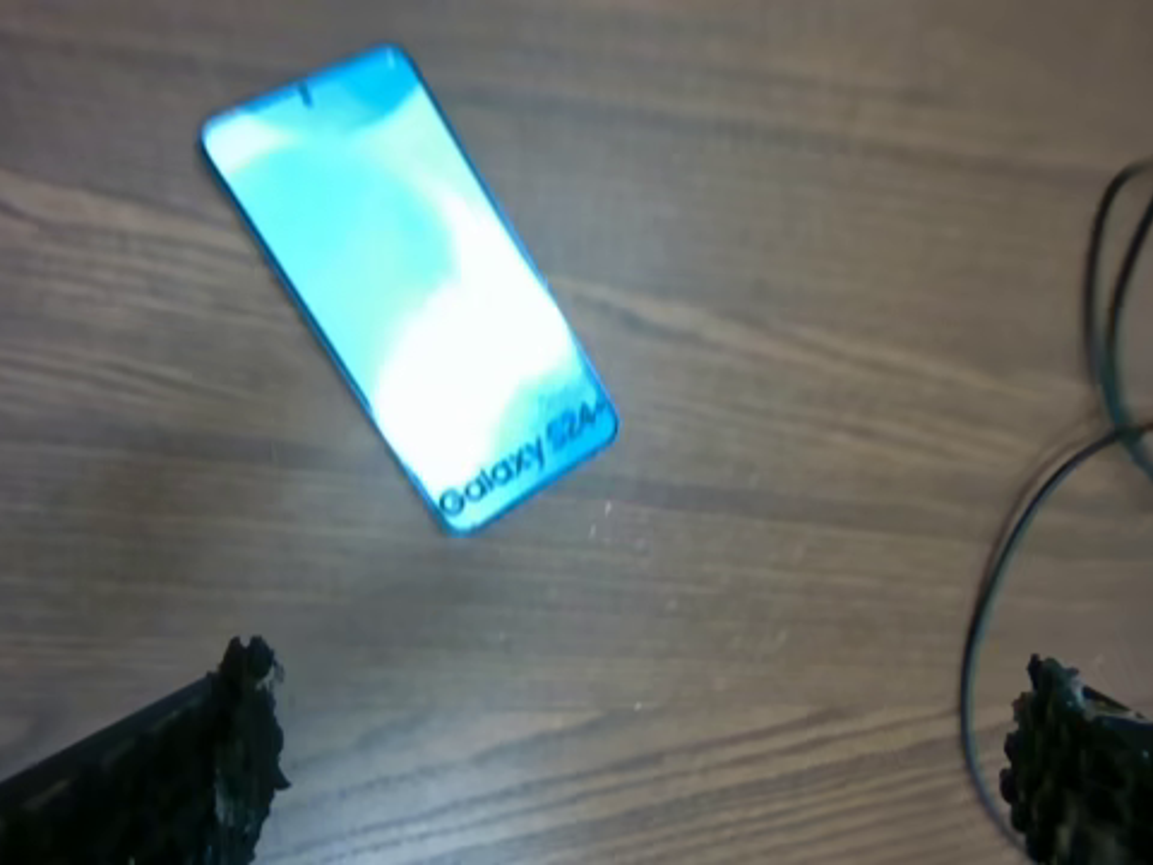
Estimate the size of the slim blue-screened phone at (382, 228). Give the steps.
Real size ~ 15.7 cm
Opposite edges: (295, 85), (539, 487)
Apparent size = sqrt((539 - 295)**2 + (487 - 85)**2) = 470 px
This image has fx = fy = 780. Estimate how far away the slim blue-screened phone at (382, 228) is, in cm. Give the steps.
Distance from the camera = focal length * real size / apparent size = 780 * 15.7 / 470 = 26.1 cm
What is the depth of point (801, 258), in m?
0.337
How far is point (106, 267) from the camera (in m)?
0.242
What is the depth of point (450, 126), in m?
0.281
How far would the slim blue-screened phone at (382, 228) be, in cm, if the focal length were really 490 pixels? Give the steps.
Distance from the camera = focal length * real size / apparent size = 490 * 15.7 / 470 = 16.4 cm
